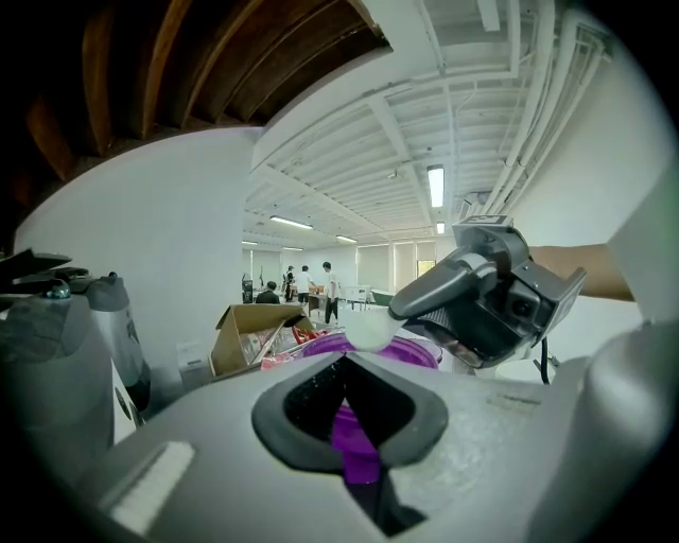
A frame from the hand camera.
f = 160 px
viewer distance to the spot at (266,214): 12 ft
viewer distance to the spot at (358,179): 7 ft
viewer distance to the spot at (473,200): 7 ft
